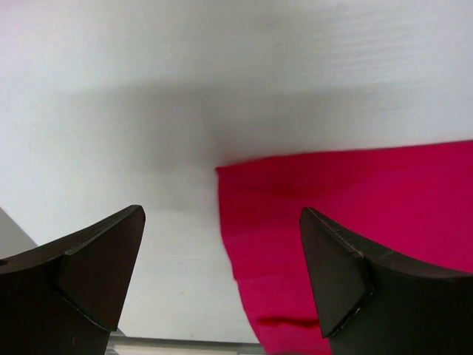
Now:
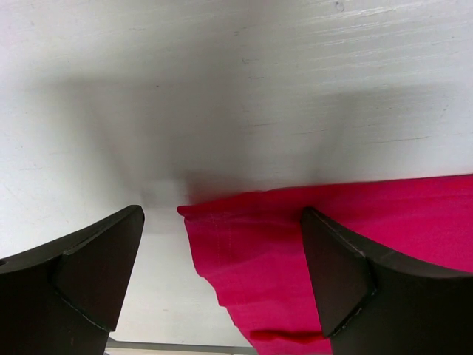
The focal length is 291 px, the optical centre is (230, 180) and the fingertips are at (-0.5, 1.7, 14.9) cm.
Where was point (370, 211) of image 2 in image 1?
[374, 175]
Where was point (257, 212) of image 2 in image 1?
[278, 176]
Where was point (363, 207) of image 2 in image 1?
[371, 171]
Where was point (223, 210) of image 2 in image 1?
[250, 174]
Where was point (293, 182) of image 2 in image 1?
[312, 147]
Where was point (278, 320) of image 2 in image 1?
[287, 304]
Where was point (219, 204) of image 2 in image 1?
[248, 165]
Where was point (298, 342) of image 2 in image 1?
[304, 327]
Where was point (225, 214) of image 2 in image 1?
[251, 178]
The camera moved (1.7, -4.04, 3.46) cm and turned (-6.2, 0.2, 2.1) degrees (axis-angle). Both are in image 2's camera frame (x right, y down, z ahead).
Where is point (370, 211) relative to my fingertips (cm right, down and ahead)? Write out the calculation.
Match in image 1: (374, 175)
Lens distortion: small
Without the rotation = (374, 175) rotated by (6.2, -0.2, -2.1) degrees = (373, 138)
Shift in y = 138 − 211 = -73 px
Pixels from centre = 138 − 180 = -42 px
Depth = (focal length × move down − pixels from centre × move ahead) / shift = (291 × (-4.04) − (-42) × 3.46) / (-73) = (-1175.64 − (-145.32)) / (-73) = -1030.32 / (-73) = 14.1 cm
Right of the camera = (x − centre x) × depth / focal length = (370 − 230) × 14.1 / 291 = 6.8 cm
Down from the camera = (y − centre y) × depth / focal length = (211 − 180) × 14.1 / 291 = 1.5 cm
Offset = (right, down, depth) − fingertips = (6.8, 1.5, 14.1) − (-0.5, 1.7, 14.9) = (7.3, -0.2, -0.8) cm
Between the fingers? no
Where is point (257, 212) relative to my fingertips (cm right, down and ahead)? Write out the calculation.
Match in image 1: (278, 176)
Lens distortion: small
Without the rotation = (278, 176) rotated by (6.2, -0.2, -2.1) degrees = (277, 143)
Shift in y = 143 − 212 = -69 px
Pixels from centre = 143 − 180 = -37 px
Depth = (focal length × move down − pixels from centre × move ahead) / shift = (291 × (-4.04) − (-37) × 3.46) / (-69) = (-1175.64 − (-128.02)) / (-69) = -1047.62 / (-69) = 15.2 cm
Right of the camera = (x − centre x) × depth / focal length = (257 − 230) × 15.2 / 291 = 1.4 cm
Down from the camera = (y − centre y) × depth / focal length = (212 − 180) × 15.2 / 291 = 1.7 cm
Offset = (right, down, depth) − fingertips = (1.4, 1.7, 15.2) − (-0.5, 1.7, 14.9) = (1.9, 0.0, 0.3) cm
Between the fingers? yes
